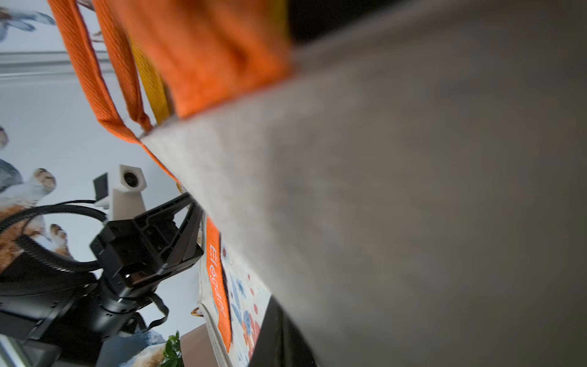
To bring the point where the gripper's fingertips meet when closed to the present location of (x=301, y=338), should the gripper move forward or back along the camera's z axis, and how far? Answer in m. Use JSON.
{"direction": "back", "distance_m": 0.029}

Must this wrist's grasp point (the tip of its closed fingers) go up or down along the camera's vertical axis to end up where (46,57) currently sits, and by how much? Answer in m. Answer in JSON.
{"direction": "up", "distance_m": 0.280}

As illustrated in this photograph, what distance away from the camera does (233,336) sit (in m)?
0.24

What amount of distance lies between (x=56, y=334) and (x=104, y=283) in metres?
0.07

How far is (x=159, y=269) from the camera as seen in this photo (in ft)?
0.68

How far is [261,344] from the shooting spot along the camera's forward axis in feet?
0.21

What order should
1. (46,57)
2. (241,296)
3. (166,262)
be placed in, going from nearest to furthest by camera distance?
(241,296)
(166,262)
(46,57)

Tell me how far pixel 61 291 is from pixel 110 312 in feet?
0.16

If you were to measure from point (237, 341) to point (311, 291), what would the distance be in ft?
0.67

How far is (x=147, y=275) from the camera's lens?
0.661ft

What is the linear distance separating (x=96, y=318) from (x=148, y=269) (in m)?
0.07

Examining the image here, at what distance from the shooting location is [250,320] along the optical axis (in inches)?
6.80

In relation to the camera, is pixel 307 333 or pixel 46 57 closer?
pixel 307 333

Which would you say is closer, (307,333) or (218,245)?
(307,333)

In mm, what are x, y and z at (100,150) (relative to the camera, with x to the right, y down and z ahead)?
(-417, -75, 463)

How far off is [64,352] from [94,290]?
0.06 meters

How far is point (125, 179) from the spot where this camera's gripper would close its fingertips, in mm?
245

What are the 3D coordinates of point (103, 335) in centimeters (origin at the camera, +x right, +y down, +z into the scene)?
(-19.7, 15.2, 22.3)

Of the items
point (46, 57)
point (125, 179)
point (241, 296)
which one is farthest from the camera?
point (46, 57)

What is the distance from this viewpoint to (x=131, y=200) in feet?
0.78

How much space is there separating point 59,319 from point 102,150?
1.248 feet

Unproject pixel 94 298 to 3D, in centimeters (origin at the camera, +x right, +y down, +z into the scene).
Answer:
(-19.1, 10.5, 20.5)

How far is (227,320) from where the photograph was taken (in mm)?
246

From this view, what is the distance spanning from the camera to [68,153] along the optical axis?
17.10 inches

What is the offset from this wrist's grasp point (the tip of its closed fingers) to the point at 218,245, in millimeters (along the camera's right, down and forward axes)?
(-71, 8, 124)

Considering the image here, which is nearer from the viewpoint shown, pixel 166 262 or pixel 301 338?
pixel 301 338

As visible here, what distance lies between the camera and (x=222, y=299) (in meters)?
0.23
